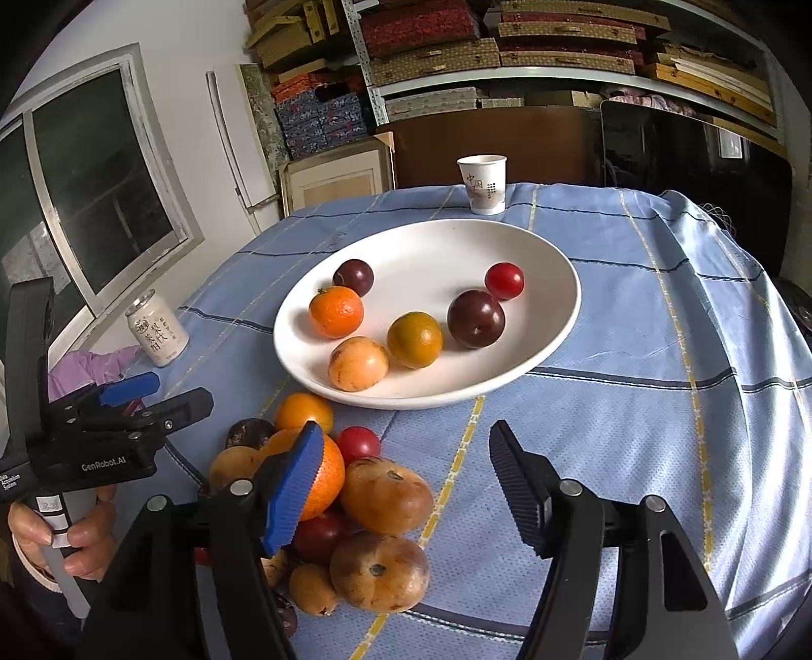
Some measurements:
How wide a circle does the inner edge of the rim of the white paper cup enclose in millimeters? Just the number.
58
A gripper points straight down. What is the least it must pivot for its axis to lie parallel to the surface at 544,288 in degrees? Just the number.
54
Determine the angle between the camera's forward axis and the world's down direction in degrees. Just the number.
51
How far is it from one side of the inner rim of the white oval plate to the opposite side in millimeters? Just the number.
249
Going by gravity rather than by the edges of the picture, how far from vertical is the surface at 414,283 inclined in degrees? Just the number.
90
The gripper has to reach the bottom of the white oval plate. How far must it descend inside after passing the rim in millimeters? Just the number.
33
